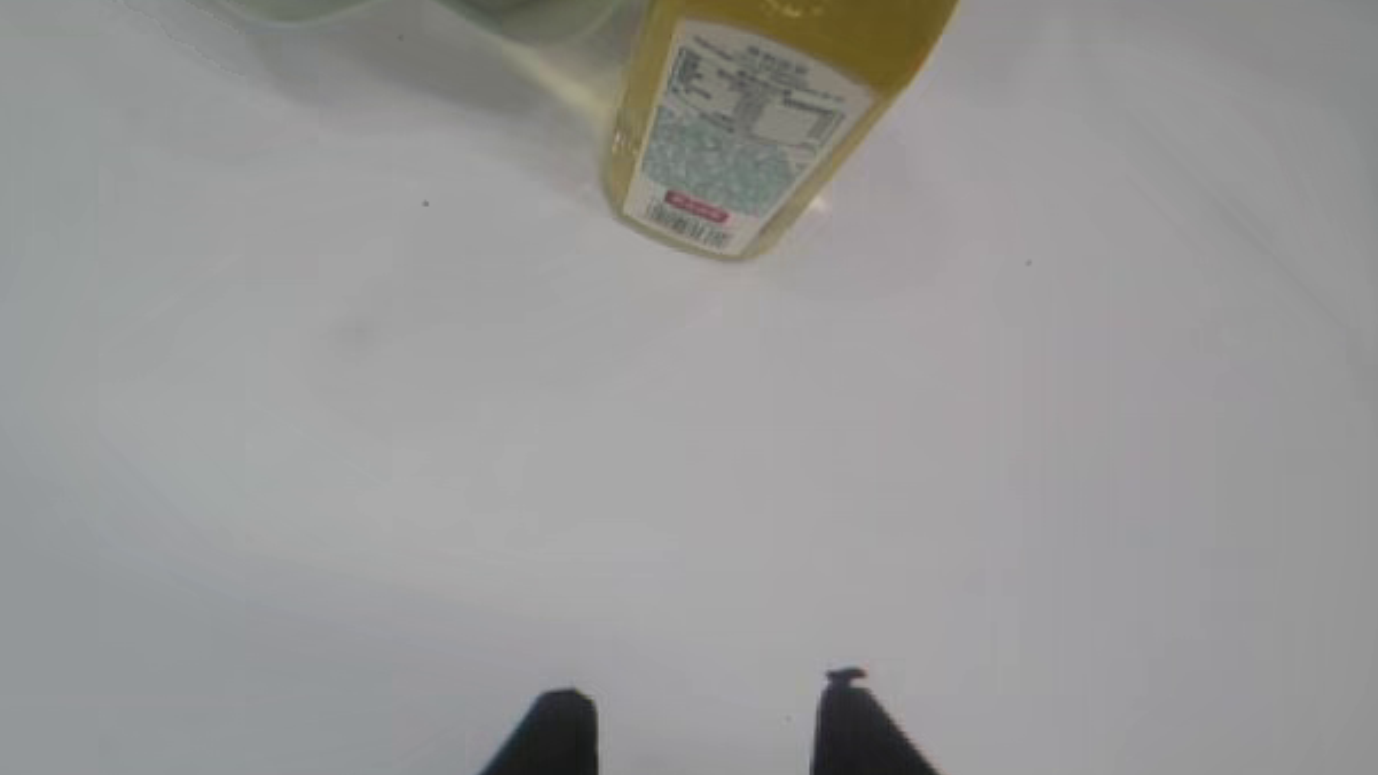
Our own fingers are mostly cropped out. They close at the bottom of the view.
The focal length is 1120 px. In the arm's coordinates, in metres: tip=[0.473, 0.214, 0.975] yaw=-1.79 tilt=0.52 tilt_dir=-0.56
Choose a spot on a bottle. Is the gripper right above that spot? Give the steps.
Bottle: at (769, 63)
Where the gripper would land: (557, 666)
Gap right in the picture ≈ 0.029 m
Gap up in the picture ≈ 0.126 m
Picture right, in the arm's axes = (cos(yaw), sin(yaw)) = (cos(-1.79), sin(-1.79)) = (-0.217, -0.976)
Picture up, in the arm's axes = (-sin(yaw), cos(yaw)) = (0.976, -0.217)
Move = gap right × picture right + gap up × picture up = 0.029 × (-0.217, -0.976) + 0.126 × (0.976, -0.217) = (0.117, -0.056) m
New position = tip + move = (0.473, 0.214) + (0.117, -0.056) = (0.590, 0.158) m
Distance to move = √(0.117² + (-0.056)²) = 0.130 m
Lined up (within 0.02 m)? 0.130 ≥ 0.02, so no
